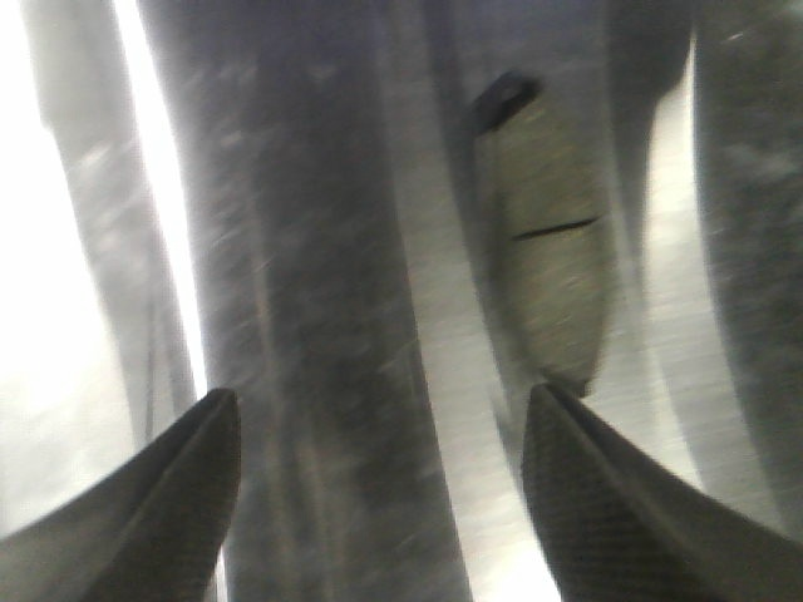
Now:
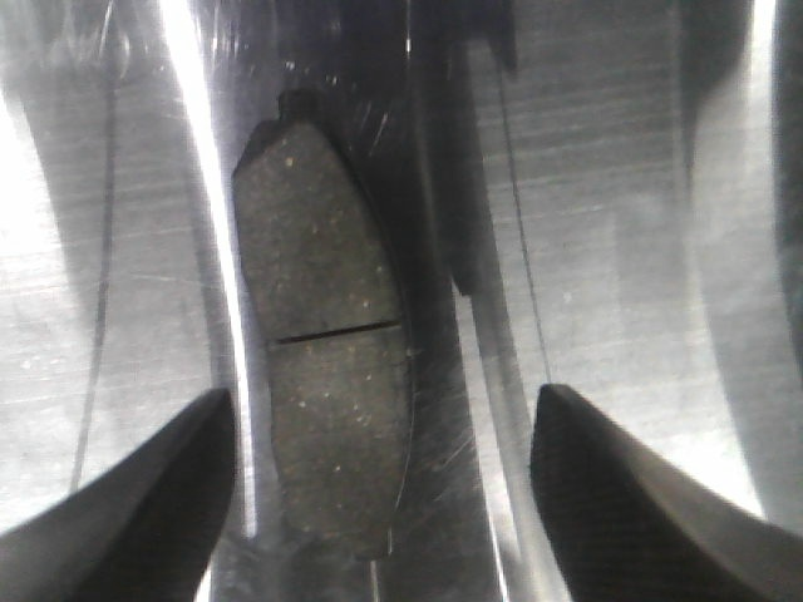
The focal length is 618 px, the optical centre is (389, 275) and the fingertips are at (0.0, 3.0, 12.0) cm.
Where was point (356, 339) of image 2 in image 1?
[572, 233]
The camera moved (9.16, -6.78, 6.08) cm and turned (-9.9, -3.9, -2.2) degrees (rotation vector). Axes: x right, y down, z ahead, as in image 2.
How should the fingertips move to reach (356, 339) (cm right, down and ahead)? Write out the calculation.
Same point in image 1: (572, 233)
Lens distortion: small
Without the rotation = (572, 233) rotated by (9.9, 3.9, 2.2) degrees = (628, 129)
Disparity in x = 628 - 356 = 272 px
Pixels from centre = 628 - 389 = 239 px
Depth = (focal length · move right - pixels from centre · move ahead) / disparity = (618 · 9.16 - 239 · 6.08) / 272 = (5660.88 - 1453.12) / 272 = 4207.76 / 272 = 15.5 cm
Right of the camera = (x - centre x) · depth / focal length = (356 - 389) · 15.5 / 618 = -0.8 cm
Down from the camera = (y - centre y) · depth / focal length = (339 - 275) · 15.5 / 618 = 1.6 cm
From the fingertips = (right, down, depth) - fingertips = (-0.8, 1.6, 15.5) - (0.0, 3.0, 12.0) = (-0.8, -1.4, 3.5) cm
Between the fingers? no
